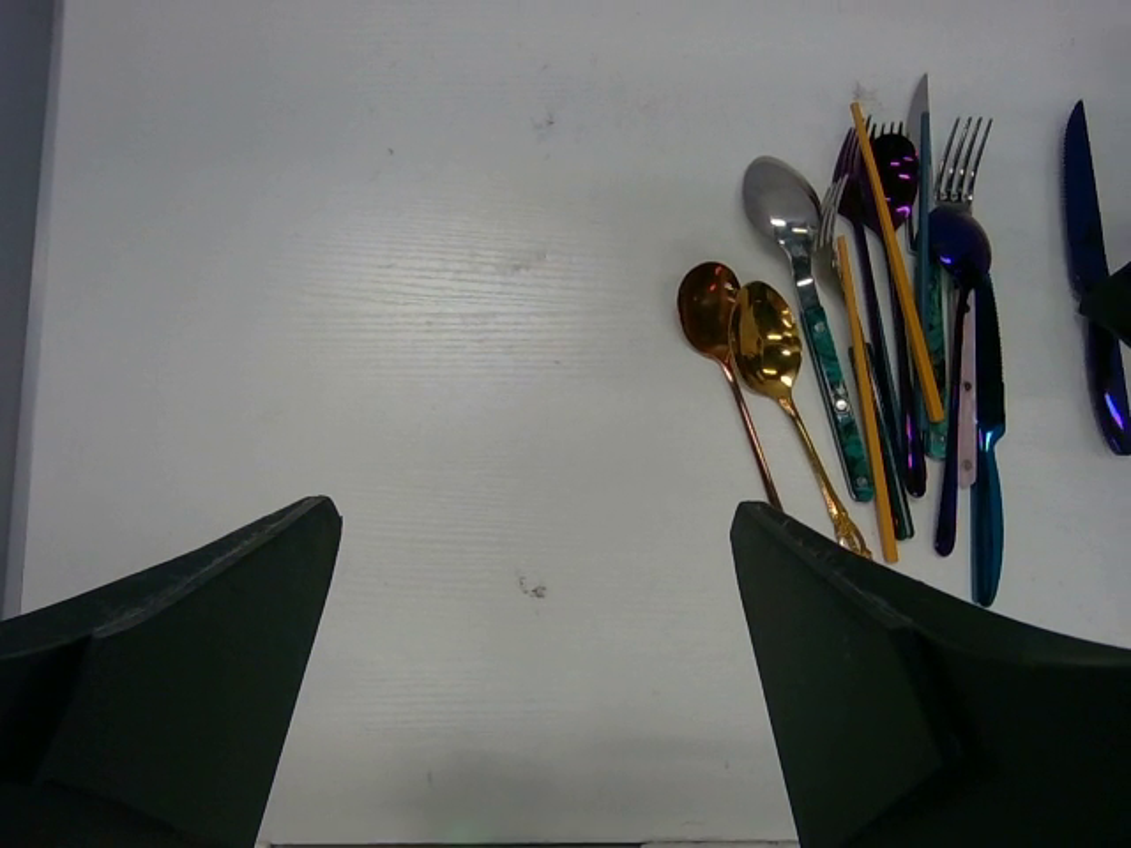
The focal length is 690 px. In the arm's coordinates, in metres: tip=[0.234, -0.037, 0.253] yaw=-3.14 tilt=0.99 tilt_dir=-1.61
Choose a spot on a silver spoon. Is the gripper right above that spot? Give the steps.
Silver spoon: pixel (778, 191)
Spot straight below the gripper: (522, 511)
Error right in the image ≈ 0.146 m
Error up in the image ≈ 0.186 m
Image right, in the arm's axes = (cos(yaw), sin(yaw)) = (cos(-3.14), sin(-3.14)) = (-1.000, -0.002)
Image up, in the arm's axes = (-sin(yaw), cos(yaw)) = (0.002, -1.000)
Move = error right × image right + error up × image up = 0.146 × (-1.000, -0.002) + 0.186 × (0.002, -1.000) = (-0.146, -0.186) m
Target = tip + move = (0.234, -0.037) + (-0.146, -0.186) = (0.088, -0.223) m
Length of the move = √((-0.146)² + (-0.186)²) = 0.236 m
Lined up (within 0.02 m)? 0.236 ≥ 0.02, so no
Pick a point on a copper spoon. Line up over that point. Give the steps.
Copper spoon: pixel (709, 301)
Spot straight below the gripper: (522, 511)
Error right in the image ≈ 0.099 m
Error up in the image ≈ 0.114 m
Image right, in the arm's axes = (cos(yaw), sin(yaw)) = (cos(-3.14), sin(-3.14)) = (-1.000, -0.002)
Image up, in the arm's axes = (-sin(yaw), cos(yaw)) = (0.002, -1.000)
Move = error right × image right + error up × image up = 0.099 × (-1.000, -0.002) + 0.114 × (0.002, -1.000) = (-0.099, -0.114) m
Target = tip + move = (0.234, -0.037) + (-0.099, -0.114) = (0.135, -0.151) m
Length of the move = √((-0.099)² + (-0.114)²) = 0.151 m
Lined up to begin with (within 0.02 m)? 0.151 ≥ 0.02, so no
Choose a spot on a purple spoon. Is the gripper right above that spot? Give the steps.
Purple spoon: pixel (893, 170)
Spot straight below the gripper: (522, 511)
Error right in the image ≈ 0.207 m
Error up in the image ≈ 0.193 m
Image right, in the arm's axes = (cos(yaw), sin(yaw)) = (cos(-3.14), sin(-3.14)) = (-1.000, -0.002)
Image up, in the arm's axes = (-sin(yaw), cos(yaw)) = (0.002, -1.000)
Move = error right × image right + error up × image up = 0.207 × (-1.000, -0.002) + 0.193 × (0.002, -1.000) = (-0.207, -0.193) m
Target = tip + move = (0.234, -0.037) + (-0.207, -0.193) = (0.027, -0.230) m
Length of the move = √((-0.207)² + (-0.193)²) = 0.283 m
Lined up (within 0.02 m)? 0.283 ≥ 0.02, so no
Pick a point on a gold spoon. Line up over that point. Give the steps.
Gold spoon: pixel (769, 347)
Spot straight below the gripper: (522, 511)
Error right in the image ≈ 0.130 m
Error up in the image ≈ 0.088 m
Image right, in the arm's axes = (cos(yaw), sin(yaw)) = (cos(-3.14), sin(-3.14)) = (-1.000, -0.002)
Image up, in the arm's axes = (-sin(yaw), cos(yaw)) = (0.002, -1.000)
Move = error right × image right + error up × image up = 0.130 × (-1.000, -0.002) + 0.088 × (0.002, -1.000) = (-0.130, -0.088) m
Target = tip + move = (0.234, -0.037) + (-0.130, -0.088) = (0.104, -0.125) m
Length of the move = √((-0.130)² + (-0.088)²) = 0.157 m
Lined up to begin with (within 0.02 m)? 0.157 ≥ 0.02, so no
